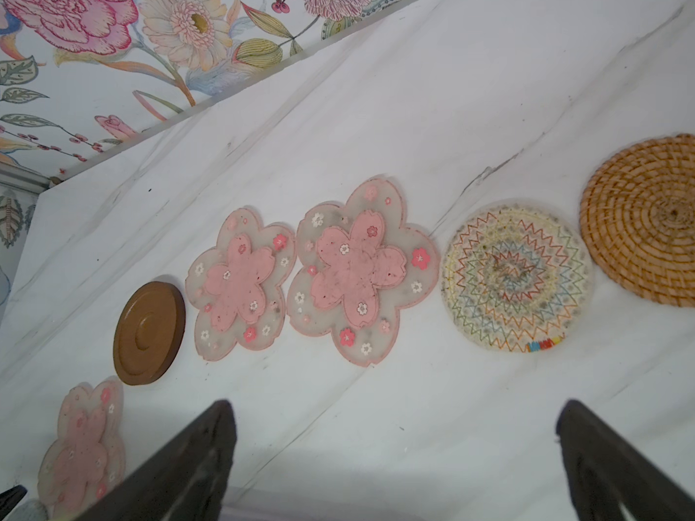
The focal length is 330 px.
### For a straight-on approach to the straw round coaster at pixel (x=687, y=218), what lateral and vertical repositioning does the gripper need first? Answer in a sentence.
Depth aside, aligning with the straw round coaster at pixel (x=687, y=218) needs a move of 189mm right and 1mm up.

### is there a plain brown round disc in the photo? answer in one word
yes

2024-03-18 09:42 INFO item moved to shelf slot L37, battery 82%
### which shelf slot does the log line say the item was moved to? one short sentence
the item was moved to shelf slot L37.

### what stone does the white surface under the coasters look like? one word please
marble

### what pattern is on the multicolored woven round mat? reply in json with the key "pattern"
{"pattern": "zigzag"}

